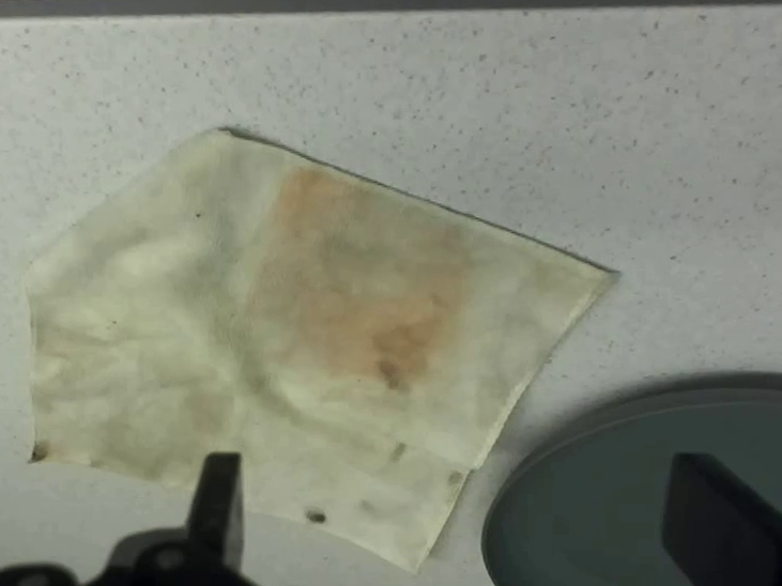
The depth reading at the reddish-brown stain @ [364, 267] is 40.5 cm.
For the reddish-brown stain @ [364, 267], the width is 10.4 cm.
